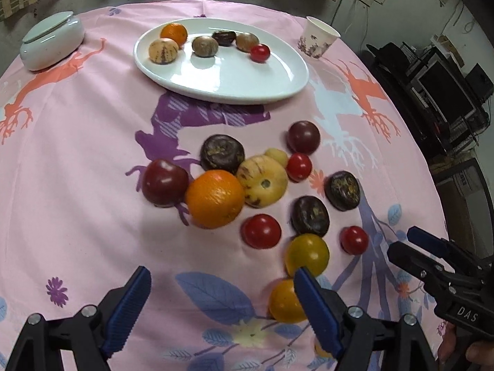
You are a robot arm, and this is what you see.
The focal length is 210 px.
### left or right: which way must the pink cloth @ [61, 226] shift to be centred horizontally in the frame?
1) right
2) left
1

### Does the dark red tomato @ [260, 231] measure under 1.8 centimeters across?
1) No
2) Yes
1

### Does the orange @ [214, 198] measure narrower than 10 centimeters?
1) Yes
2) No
1

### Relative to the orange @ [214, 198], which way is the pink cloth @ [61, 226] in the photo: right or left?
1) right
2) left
2

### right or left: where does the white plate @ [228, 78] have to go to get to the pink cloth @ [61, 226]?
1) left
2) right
1

